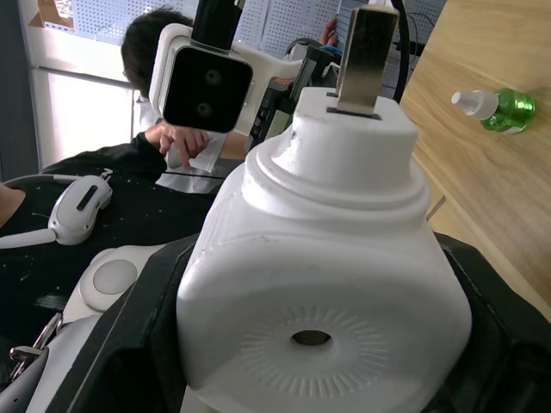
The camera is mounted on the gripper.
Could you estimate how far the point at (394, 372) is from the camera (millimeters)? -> 69
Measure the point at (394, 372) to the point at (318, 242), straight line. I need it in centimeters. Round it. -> 4
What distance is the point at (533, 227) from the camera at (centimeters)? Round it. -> 33
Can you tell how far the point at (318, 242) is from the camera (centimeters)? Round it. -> 6
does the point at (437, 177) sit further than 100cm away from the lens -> No
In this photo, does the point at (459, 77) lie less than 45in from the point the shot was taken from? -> Yes
